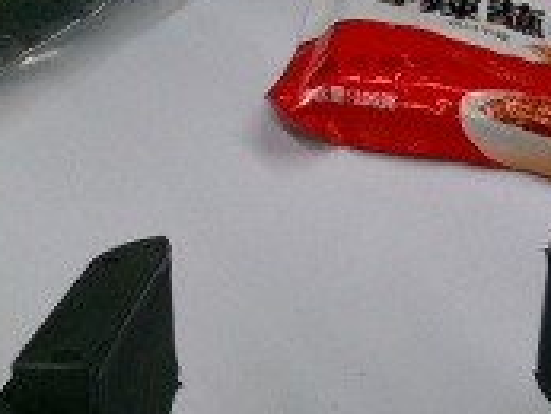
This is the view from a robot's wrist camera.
From this vantage point, how far off is the point at (132, 68)? (in meters) Number only. -> 0.300
How far is the point at (113, 71) located from the point at (132, 68)? (in meters) Number only. -> 0.008
What's the camera depth reading for the point at (463, 154)? (in meters) Number only. -> 0.250
how far the point at (52, 402) from the point at (246, 335)
(in meters) Number only. -> 0.144
The point at (246, 335): less than 0.5 m from camera? (Y/N) -> Y
ok so the point at (27, 367) and the point at (113, 71), which one is further away from the camera in this shot -> point at (113, 71)
